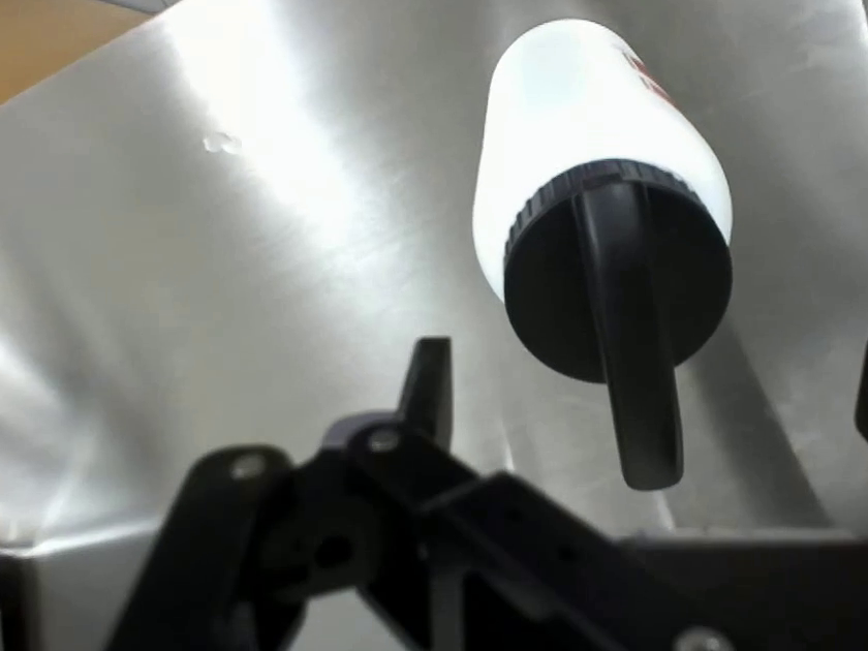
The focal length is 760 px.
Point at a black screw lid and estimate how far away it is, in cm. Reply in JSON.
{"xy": [616, 251], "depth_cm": 19.0}
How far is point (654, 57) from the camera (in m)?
0.433
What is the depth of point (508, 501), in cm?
9.4
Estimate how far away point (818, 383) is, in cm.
53.5
